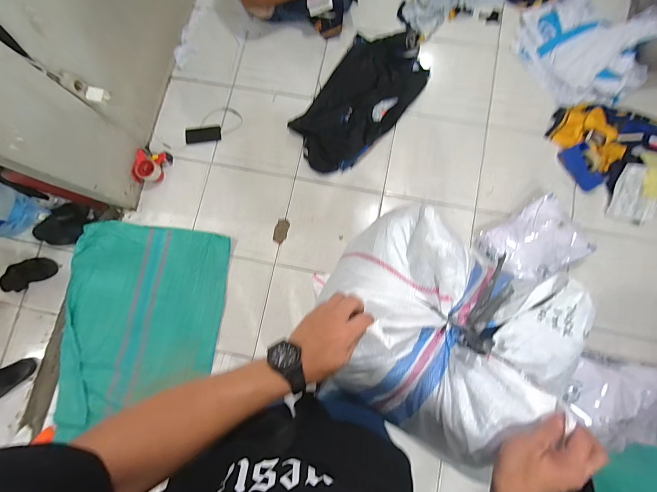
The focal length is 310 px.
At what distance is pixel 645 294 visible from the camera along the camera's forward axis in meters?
1.34

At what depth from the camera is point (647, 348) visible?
1236mm

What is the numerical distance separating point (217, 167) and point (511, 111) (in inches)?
54.08

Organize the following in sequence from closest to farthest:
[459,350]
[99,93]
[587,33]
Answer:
1. [459,350]
2. [99,93]
3. [587,33]

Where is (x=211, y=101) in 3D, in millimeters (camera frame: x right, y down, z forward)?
(-554, -688, 1495)

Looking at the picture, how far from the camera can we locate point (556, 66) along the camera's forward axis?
141.4 cm

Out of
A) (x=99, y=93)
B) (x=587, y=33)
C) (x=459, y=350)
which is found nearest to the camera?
(x=459, y=350)

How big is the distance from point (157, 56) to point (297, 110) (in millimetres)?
666

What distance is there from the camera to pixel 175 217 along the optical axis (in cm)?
145.4

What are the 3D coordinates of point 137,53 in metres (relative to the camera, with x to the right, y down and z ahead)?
(-0.789, -0.796, 1.302)

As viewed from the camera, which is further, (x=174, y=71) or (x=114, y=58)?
(x=174, y=71)

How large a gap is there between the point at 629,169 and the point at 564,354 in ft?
4.31

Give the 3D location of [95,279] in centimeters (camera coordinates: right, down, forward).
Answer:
(-105.1, 15.0, 141.8)

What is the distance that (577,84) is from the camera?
1.39 m

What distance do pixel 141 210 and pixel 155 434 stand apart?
1394mm

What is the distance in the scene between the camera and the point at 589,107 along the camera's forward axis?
1380 millimetres

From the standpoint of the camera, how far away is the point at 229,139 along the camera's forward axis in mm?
1490

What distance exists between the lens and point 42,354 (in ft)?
4.96

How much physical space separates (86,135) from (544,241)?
176.0 centimetres

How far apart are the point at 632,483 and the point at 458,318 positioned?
649 mm

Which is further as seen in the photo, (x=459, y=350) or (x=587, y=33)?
(x=587, y=33)

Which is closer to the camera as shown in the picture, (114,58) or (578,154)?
(114,58)

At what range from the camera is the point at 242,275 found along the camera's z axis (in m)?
1.39
